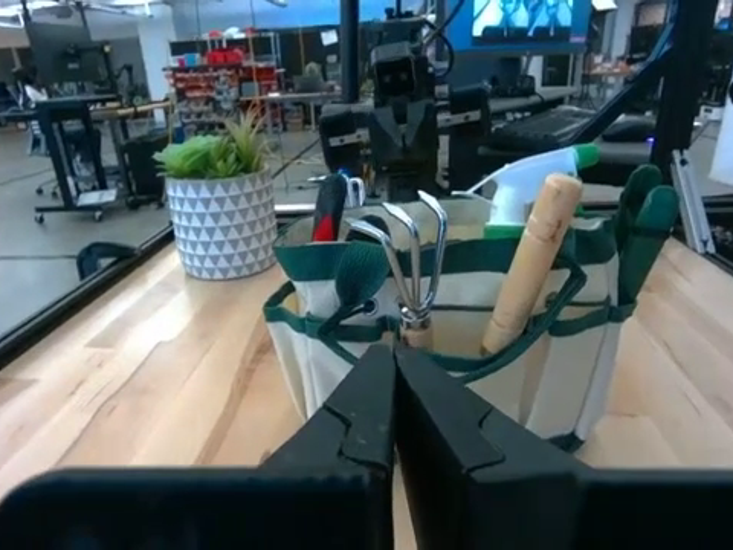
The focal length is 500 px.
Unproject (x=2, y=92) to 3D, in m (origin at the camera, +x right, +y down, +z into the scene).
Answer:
(-3.357, -1.683, 4.399)

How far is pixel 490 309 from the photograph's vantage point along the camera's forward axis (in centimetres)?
22.1

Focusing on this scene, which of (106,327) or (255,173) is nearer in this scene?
(106,327)

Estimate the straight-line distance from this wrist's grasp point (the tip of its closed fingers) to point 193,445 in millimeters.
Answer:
226

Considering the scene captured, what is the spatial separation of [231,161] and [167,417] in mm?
265

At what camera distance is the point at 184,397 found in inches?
12.91

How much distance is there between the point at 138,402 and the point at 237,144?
269 millimetres

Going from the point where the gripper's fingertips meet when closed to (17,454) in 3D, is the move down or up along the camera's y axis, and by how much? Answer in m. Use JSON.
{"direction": "down", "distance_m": 0.091}

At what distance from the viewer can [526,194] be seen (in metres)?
0.22

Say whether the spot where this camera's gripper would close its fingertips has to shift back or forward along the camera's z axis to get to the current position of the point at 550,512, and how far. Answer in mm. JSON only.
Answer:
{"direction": "back", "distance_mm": 69}

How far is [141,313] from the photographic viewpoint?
428mm

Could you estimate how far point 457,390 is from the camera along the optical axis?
8.2 centimetres

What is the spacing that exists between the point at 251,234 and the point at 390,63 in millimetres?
209

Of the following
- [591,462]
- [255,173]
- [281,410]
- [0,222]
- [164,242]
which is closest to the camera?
[591,462]

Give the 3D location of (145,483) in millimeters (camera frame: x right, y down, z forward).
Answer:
(-16, 15, 34)

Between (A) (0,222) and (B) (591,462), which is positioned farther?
(A) (0,222)

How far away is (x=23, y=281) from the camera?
2387 mm

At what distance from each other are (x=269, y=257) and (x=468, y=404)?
0.43 m

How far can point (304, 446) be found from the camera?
2.46 inches

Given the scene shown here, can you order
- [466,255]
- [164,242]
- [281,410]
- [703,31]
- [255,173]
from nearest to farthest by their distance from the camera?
[466,255], [281,410], [255,173], [164,242], [703,31]

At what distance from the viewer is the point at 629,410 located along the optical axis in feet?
0.92

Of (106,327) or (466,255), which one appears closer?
(466,255)

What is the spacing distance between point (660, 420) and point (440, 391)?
250 mm

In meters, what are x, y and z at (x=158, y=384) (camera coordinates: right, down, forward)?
(-0.147, 0.077, 0.342)

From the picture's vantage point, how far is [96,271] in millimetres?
527

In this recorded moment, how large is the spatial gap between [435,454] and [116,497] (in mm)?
47

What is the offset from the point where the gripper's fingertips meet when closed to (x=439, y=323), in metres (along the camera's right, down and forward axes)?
(0.027, 0.002, 0.115)
